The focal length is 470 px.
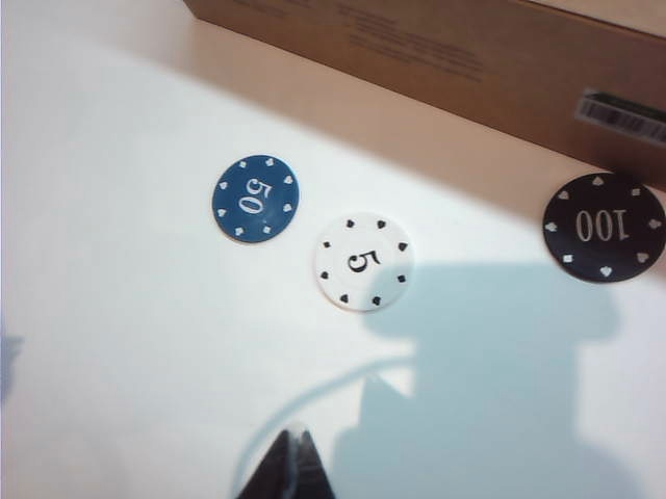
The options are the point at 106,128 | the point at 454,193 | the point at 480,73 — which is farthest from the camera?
the point at 106,128

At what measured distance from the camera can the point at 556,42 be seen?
0.410 ft

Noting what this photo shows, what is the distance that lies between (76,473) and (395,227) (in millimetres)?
162

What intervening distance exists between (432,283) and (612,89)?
0.269ft

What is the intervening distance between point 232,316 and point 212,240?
0.112 ft

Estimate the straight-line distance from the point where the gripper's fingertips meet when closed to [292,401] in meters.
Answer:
0.084

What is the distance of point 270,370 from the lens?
0.595 feet

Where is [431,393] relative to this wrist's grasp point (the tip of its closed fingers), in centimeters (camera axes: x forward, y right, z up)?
(6.9, 4.1, -1.4)

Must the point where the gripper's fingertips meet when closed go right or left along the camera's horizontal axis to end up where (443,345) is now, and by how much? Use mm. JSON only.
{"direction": "right", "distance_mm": 46}

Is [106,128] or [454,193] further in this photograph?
[106,128]

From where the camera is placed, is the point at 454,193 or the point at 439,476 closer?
the point at 439,476

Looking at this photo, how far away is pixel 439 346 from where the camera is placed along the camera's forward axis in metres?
0.168

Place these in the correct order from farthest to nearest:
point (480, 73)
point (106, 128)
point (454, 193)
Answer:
point (106, 128) → point (454, 193) → point (480, 73)

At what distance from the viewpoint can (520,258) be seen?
0.168m

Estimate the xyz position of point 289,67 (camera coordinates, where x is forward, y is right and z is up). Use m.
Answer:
(0.211, -0.022, 0.081)

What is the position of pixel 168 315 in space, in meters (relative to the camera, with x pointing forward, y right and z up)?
(0.198, -0.071, -0.028)

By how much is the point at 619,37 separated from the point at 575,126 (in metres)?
0.042

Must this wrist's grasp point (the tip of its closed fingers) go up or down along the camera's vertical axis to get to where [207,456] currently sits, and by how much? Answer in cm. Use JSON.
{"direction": "down", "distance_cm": 4.2}

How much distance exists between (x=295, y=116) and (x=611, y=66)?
122mm

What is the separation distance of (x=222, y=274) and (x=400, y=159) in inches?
3.41

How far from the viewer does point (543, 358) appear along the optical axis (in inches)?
6.26

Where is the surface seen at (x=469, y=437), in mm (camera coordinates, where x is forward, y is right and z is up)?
(159, 44, -63)

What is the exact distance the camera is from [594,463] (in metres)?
0.149

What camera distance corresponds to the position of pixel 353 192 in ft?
0.622

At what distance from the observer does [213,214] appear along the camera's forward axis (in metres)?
0.202

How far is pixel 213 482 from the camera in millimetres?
177

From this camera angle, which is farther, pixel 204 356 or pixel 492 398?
pixel 204 356
